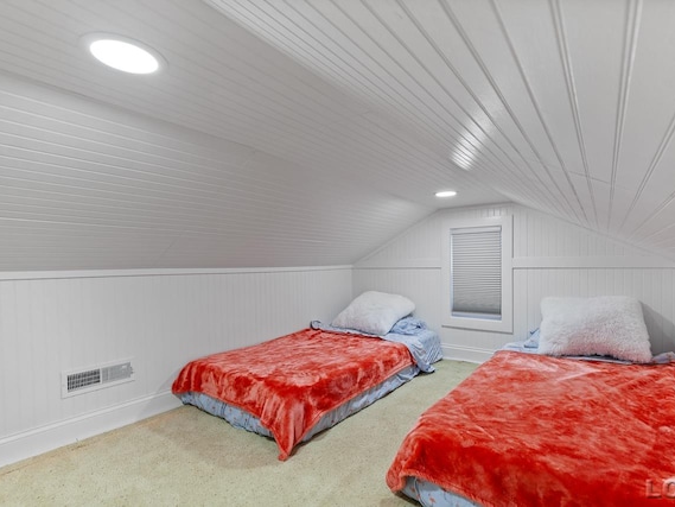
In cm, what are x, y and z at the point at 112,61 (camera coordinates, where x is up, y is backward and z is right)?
(61, -118, -71)

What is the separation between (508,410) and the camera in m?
1.83

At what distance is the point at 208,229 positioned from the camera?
2626 millimetres

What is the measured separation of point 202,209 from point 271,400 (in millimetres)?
1285

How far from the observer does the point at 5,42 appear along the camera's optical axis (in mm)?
1102

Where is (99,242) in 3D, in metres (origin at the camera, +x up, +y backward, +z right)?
(0.07, -2.29, -1.46)

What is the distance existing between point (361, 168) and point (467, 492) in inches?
71.5

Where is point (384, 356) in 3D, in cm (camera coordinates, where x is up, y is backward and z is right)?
(-88, -307, 41)

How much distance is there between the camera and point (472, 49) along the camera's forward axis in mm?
551

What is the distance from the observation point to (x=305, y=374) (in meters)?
2.52

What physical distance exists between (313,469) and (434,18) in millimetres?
2164

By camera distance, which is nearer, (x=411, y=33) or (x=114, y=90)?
(x=411, y=33)

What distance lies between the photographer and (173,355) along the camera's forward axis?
2.97 m

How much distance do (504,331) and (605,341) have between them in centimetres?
113

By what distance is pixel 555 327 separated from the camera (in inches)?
110

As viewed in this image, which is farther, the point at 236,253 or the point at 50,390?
the point at 236,253

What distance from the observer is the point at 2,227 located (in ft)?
6.22

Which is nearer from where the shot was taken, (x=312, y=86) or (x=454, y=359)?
(x=312, y=86)

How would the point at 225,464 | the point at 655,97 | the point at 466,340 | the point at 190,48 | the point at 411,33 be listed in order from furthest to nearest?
the point at 466,340, the point at 225,464, the point at 190,48, the point at 411,33, the point at 655,97

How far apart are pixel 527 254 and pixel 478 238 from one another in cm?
54

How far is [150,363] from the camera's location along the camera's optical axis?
9.31 feet

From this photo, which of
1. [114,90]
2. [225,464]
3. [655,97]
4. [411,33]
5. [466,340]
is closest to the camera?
[655,97]

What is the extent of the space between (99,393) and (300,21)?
111 inches
